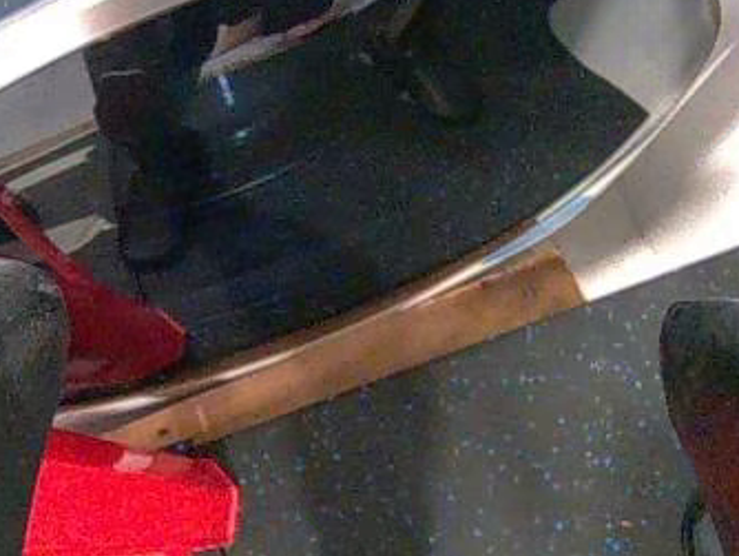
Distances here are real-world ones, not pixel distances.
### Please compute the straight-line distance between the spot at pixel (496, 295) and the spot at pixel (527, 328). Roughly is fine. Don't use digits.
five centimetres

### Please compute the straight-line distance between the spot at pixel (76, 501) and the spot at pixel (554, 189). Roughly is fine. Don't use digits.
thirty-nine centimetres

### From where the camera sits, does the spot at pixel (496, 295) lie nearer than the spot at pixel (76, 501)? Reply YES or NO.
NO

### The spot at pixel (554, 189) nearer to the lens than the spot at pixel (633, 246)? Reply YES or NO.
YES

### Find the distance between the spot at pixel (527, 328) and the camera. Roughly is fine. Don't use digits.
seventy centimetres

